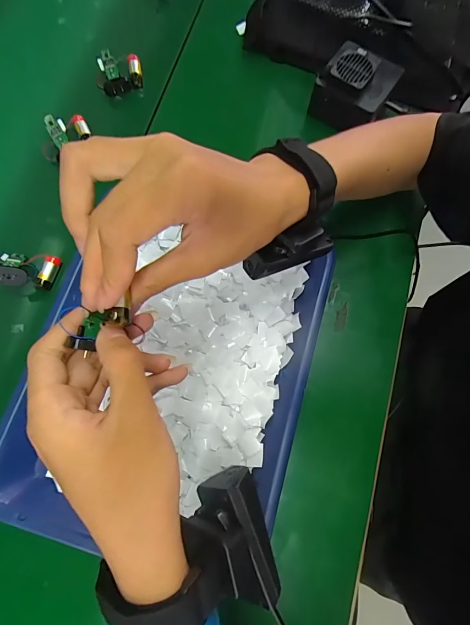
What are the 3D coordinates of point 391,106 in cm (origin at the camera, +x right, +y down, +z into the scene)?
(18.2, -24.1, 39.6)

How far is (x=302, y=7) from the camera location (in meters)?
0.404

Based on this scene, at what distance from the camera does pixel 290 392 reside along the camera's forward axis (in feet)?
1.031

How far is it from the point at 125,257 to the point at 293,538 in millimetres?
289

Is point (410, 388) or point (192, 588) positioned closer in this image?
point (192, 588)

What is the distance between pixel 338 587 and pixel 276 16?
24.16 inches

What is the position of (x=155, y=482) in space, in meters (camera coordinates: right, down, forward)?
(-0.038, 0.082, 0.161)

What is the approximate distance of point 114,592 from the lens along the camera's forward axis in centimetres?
15.8

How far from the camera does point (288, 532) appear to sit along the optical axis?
30.0 cm

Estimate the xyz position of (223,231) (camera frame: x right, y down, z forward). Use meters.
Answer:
(-0.006, -0.043, 0.181)

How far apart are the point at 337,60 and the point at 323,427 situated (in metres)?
0.392

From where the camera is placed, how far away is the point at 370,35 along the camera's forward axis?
1.297 feet

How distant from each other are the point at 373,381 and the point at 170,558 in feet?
0.869

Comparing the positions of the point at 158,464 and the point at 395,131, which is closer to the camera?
the point at 158,464

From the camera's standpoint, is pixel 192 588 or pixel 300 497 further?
pixel 300 497

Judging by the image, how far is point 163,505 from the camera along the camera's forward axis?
158mm

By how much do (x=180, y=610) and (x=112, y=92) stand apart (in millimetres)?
515

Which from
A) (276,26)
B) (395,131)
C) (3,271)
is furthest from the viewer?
(276,26)

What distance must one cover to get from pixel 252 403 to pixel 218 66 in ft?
1.434

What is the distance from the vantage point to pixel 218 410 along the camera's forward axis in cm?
31.5

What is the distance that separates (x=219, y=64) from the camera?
0.449 metres

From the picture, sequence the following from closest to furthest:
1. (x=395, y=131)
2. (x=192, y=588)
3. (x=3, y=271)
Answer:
(x=192, y=588)
(x=395, y=131)
(x=3, y=271)

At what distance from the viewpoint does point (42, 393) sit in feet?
0.539
